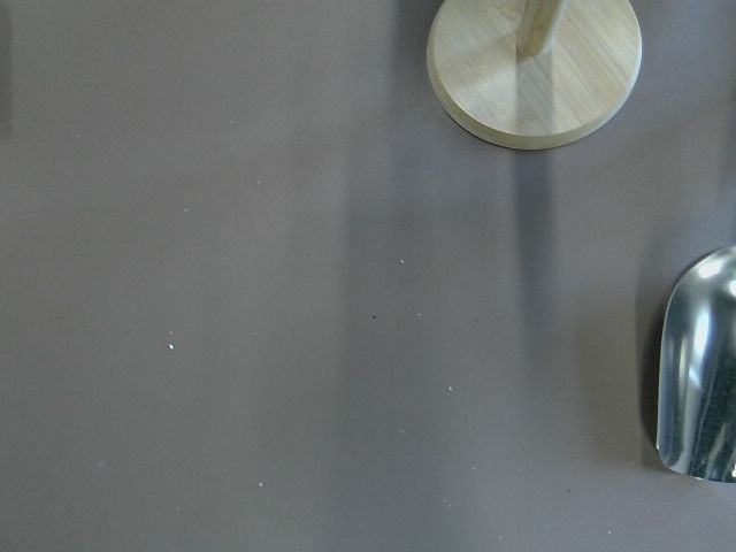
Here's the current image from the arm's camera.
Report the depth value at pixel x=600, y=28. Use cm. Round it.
Roughly 37 cm.
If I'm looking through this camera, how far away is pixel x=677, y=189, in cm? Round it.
It's roughly 36 cm from the lens.
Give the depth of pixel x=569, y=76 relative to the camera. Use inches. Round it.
About 15 in.
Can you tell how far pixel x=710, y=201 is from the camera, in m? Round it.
Roughly 0.36 m from the viewpoint.
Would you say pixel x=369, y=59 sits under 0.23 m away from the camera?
Nope
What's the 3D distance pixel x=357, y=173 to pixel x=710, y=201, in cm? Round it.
The distance is about 24 cm.
